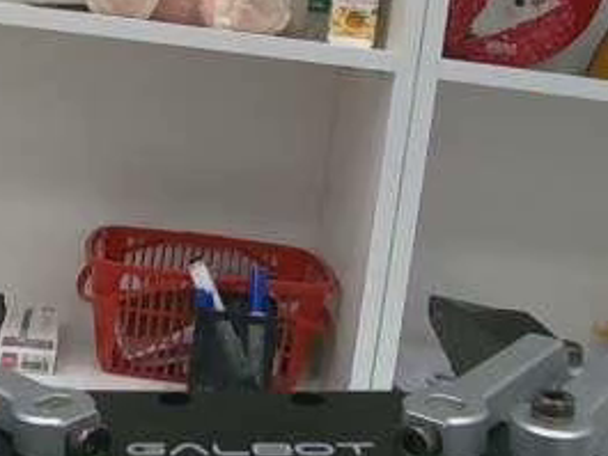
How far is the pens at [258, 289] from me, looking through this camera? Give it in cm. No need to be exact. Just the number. 83
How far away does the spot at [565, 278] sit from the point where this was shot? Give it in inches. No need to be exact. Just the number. 44
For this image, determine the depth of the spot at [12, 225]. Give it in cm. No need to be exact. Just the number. 99
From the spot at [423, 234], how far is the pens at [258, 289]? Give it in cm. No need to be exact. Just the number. 30
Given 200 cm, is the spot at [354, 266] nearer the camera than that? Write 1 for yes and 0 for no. 1
